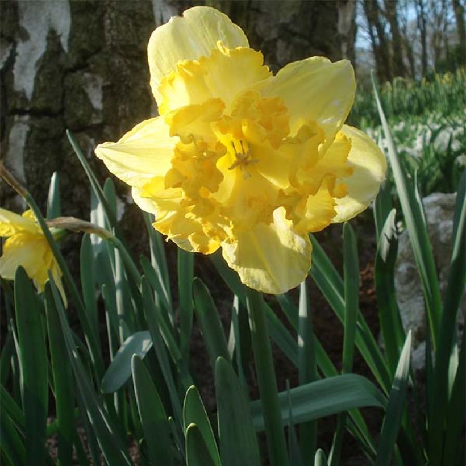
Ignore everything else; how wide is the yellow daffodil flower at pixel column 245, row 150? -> Roughly 7.9 cm.
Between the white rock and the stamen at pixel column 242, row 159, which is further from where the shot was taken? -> The white rock.
